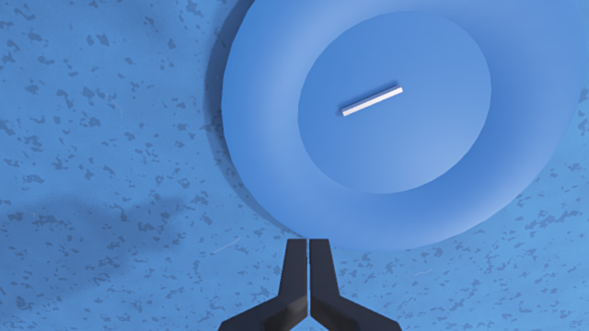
The plate at (409, 142) lies at roughly 20.9 cm from the camera.
From the look of it, the point at (255, 94) is 18.5 cm from the camera.
The point at (92, 3) has a depth from the camera of 17.4 cm.
